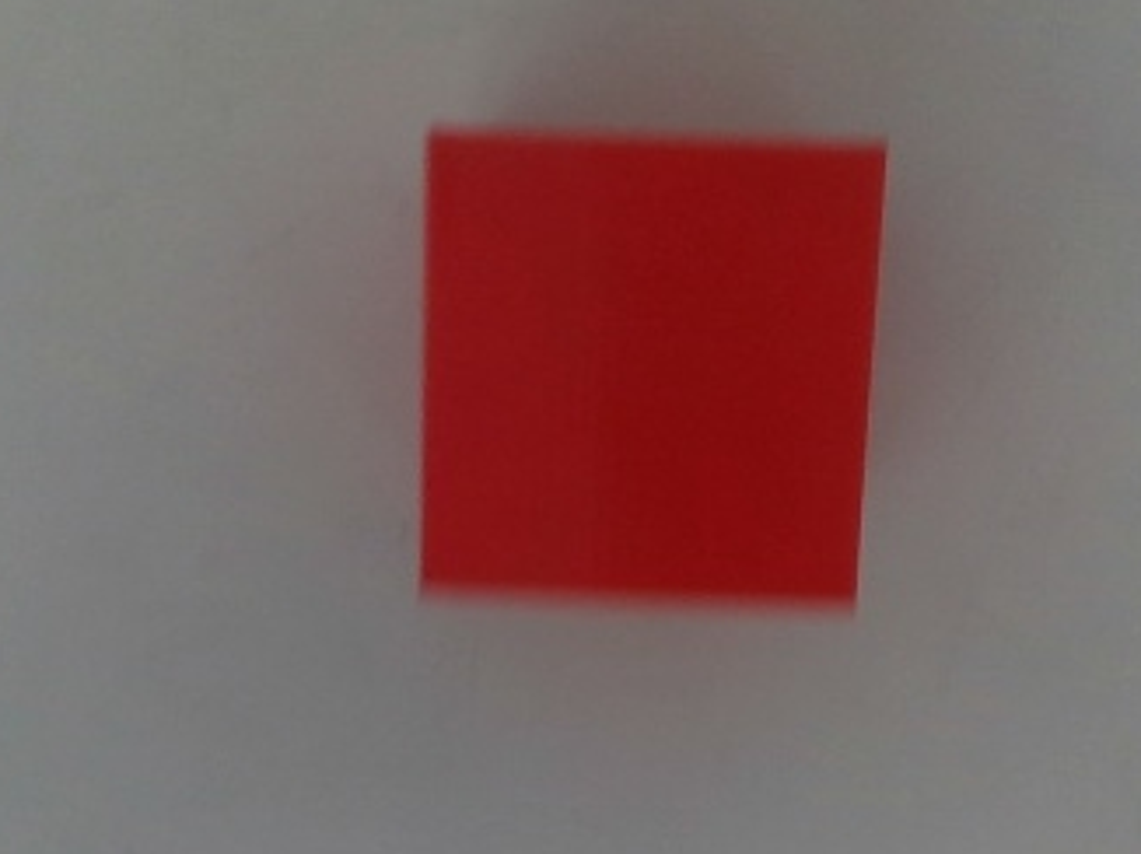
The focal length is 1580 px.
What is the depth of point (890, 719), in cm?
23.4
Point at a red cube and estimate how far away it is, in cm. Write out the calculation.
Location: (656, 365)
Edges: (639, 597), (656, 139)
Apparent size = √((656 − 639)² + (597 − 139)²) = 458 px
Actual size ≈ 5.0 cm
Depth = focal length × actual size / apparent size = 1580 × 5.0 / 458 = 17.2 cm
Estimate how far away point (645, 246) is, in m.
0.17
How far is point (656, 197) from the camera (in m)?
0.17
